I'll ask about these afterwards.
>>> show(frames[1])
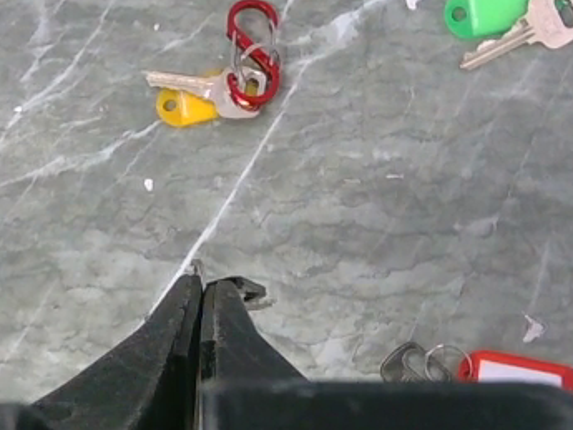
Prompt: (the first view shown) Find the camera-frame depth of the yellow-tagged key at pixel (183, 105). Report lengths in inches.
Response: 11.2

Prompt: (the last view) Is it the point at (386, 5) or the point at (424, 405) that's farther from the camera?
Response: point at (386, 5)

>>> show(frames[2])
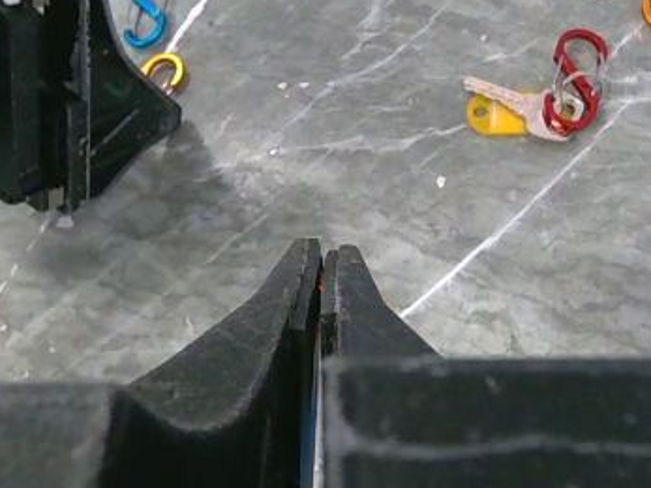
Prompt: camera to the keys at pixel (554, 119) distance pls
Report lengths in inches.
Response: 11.8

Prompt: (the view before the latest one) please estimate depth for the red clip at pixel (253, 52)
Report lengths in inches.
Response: 11.1

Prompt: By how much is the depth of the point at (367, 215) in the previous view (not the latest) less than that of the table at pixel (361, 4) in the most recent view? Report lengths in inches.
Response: 3.4

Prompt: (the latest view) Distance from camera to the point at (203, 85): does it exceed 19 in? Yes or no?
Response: no

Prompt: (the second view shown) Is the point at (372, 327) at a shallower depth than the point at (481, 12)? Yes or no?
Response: yes

